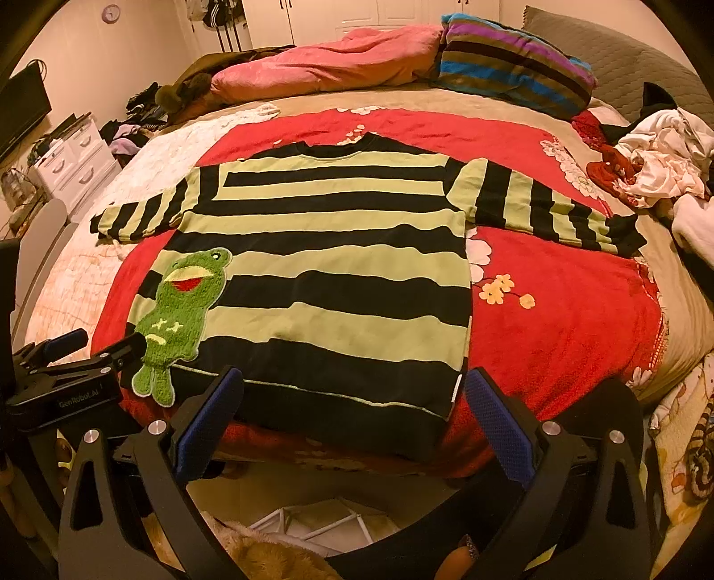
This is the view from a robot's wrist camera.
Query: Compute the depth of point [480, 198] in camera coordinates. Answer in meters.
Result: 0.350 m
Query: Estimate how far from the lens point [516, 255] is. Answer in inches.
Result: 11.4 in
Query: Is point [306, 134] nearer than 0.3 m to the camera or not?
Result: no
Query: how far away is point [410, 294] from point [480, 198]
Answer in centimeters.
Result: 20.8 cm
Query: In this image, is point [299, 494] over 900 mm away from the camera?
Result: no
